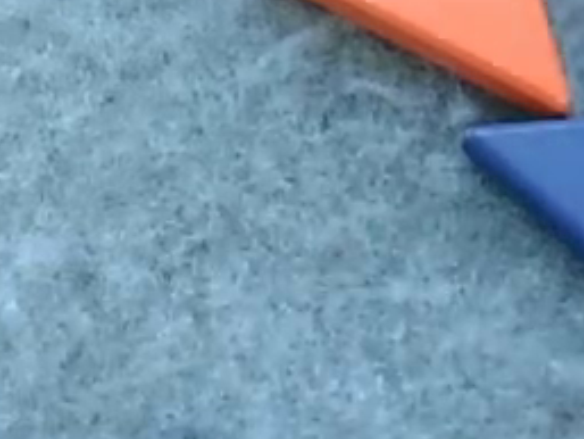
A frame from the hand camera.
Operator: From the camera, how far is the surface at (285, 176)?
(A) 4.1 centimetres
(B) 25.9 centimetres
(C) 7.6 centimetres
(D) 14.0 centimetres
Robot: D
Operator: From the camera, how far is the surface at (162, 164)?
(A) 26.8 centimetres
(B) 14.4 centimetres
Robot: B
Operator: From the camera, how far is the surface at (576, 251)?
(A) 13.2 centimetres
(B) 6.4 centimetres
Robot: A
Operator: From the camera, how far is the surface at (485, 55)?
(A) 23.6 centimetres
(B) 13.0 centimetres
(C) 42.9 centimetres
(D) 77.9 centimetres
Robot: B
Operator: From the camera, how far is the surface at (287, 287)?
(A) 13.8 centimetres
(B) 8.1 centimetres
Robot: A
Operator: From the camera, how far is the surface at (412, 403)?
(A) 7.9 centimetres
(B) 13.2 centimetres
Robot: B
